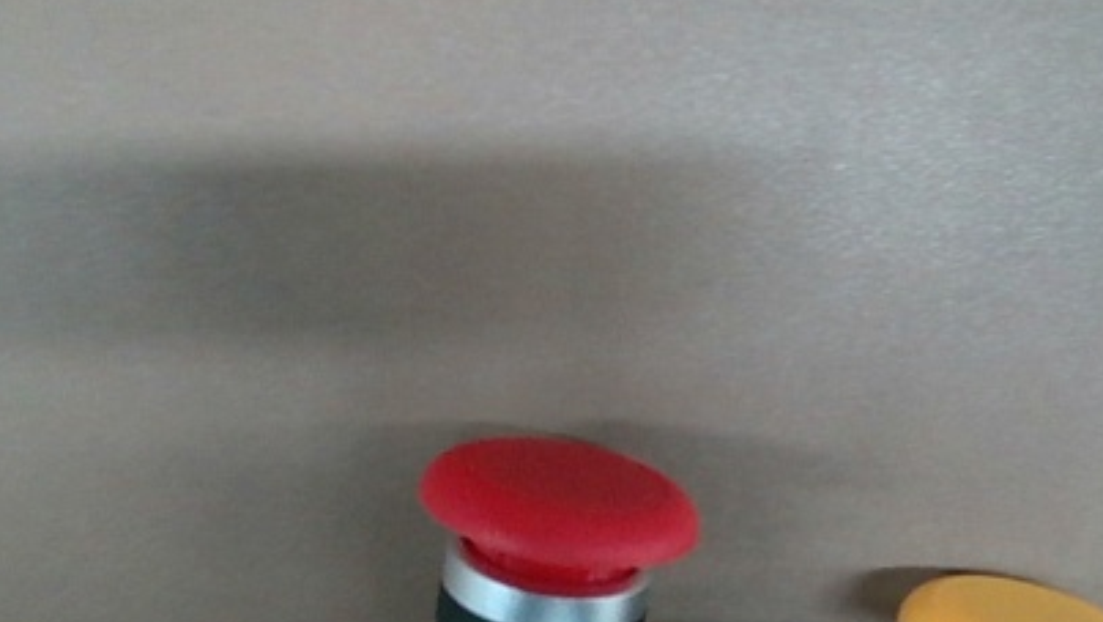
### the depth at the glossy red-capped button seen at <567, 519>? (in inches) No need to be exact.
5 inches

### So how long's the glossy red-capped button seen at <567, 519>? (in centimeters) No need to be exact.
4 centimeters

